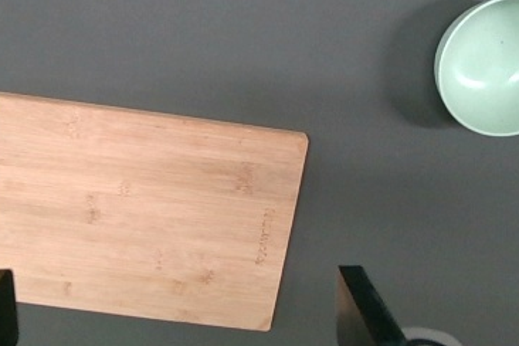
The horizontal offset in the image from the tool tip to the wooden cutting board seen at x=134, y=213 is 7.5 cm to the left.
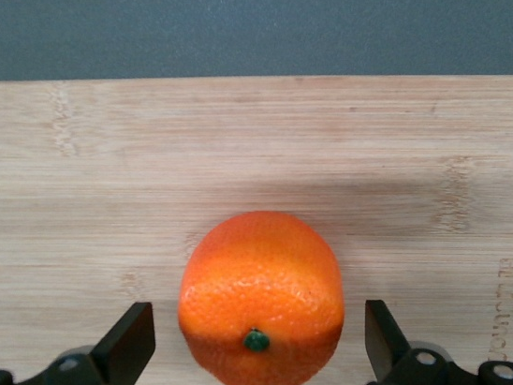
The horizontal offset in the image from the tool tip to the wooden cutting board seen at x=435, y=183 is 8.0 cm to the right.
